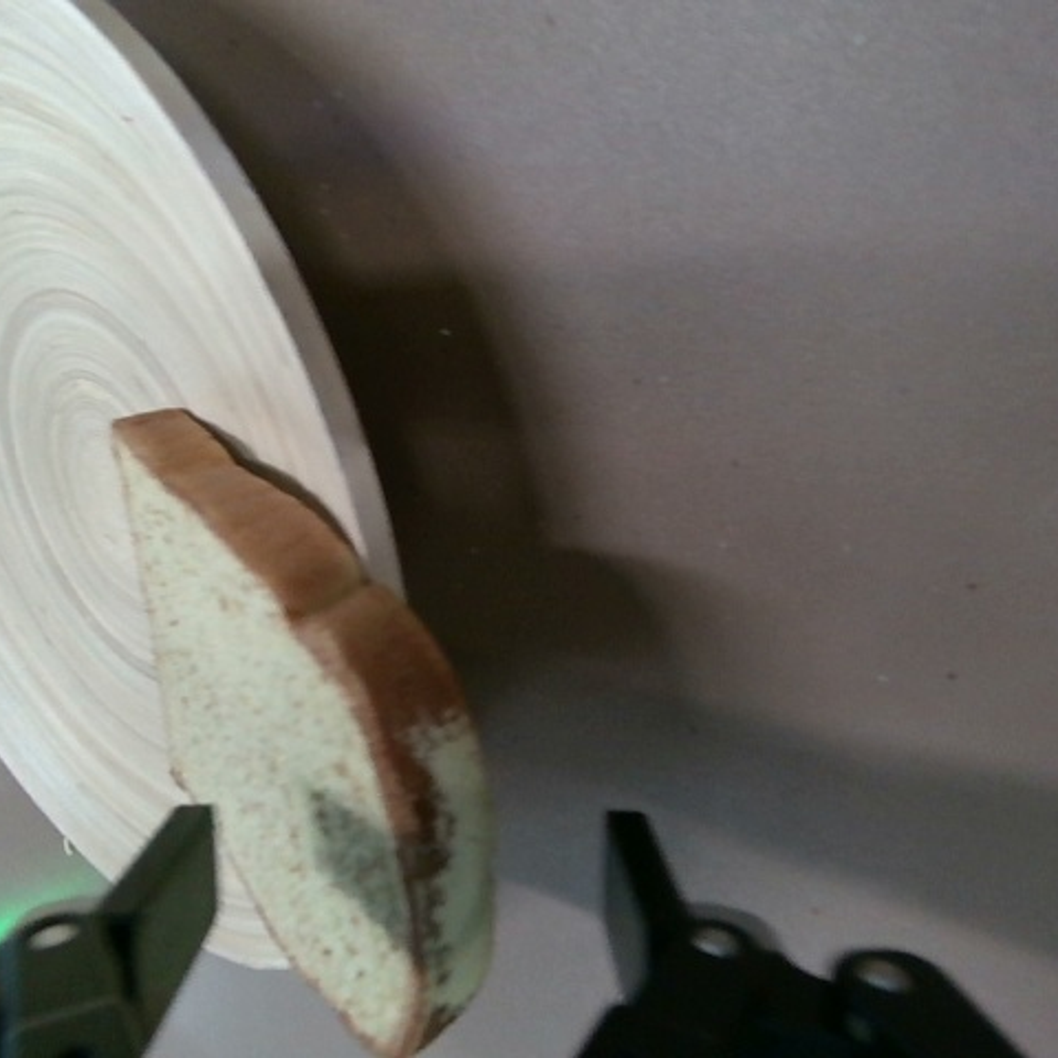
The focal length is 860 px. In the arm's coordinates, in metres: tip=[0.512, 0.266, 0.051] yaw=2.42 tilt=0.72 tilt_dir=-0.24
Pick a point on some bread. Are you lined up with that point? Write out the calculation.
Bread: pixel (311, 750)
Where the gripper would land if lowered vertically: (414, 843)
Gap right in the image: about -0.015 m
Gap up in the image: about 0.022 m
Image right, in the arm's axes = (cos(yaw), sin(yaw)) = (cos(2.42), sin(2.42)) = (-0.751, 0.661)
Image up, in the arm's axes = (-sin(yaw), cos(yaw)) = (-0.661, -0.751)
Move = gap right * image right + gap up * image up = -0.015 * (-0.751, 0.661) + 0.022 * (-0.661, -0.751) = (-0.003, -0.026) m
Goal = tip + move = (0.512, 0.266) + (-0.003, -0.026) = (0.509, 0.240) m
Length of the move = sqrt((-0.003)^2 + (-0.026)^2) = 0.026 m
Lined up (within 0.02 m)? 0.026 >= 0.02, so no
